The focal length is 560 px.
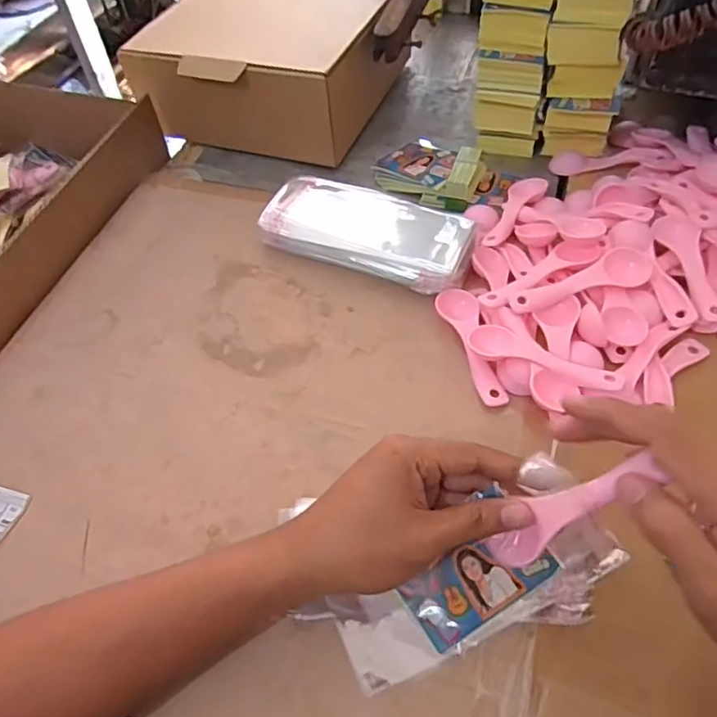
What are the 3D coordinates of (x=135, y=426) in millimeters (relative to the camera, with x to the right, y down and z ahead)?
(-175, 53, 436)

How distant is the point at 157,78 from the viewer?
59.6 centimetres

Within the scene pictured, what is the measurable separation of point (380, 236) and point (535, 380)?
19.6 centimetres

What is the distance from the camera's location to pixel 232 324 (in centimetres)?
49.3

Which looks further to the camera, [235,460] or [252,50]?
[252,50]

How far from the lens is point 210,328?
1.616ft

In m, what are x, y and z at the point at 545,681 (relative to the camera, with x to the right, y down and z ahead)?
(0.107, 0.186, 0.333)

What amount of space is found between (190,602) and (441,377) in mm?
247

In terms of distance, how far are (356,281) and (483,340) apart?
0.13 meters

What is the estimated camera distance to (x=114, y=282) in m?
0.53

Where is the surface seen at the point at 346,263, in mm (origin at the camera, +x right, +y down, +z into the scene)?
(-11, -86, 510)

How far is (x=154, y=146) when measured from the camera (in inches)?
25.09

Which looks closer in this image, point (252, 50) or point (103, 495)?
point (103, 495)

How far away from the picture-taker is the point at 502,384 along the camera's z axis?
0.44 meters

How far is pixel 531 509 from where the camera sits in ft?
1.04

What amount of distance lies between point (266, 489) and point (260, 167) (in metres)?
0.39

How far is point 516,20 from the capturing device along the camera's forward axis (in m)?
0.52

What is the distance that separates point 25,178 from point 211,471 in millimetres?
473

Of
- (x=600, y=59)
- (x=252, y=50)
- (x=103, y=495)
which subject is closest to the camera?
(x=103, y=495)

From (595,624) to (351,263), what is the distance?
12.93 inches

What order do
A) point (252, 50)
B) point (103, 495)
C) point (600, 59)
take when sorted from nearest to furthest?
point (103, 495) < point (600, 59) < point (252, 50)

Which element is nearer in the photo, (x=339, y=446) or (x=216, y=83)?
(x=339, y=446)

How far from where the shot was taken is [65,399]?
0.45 metres
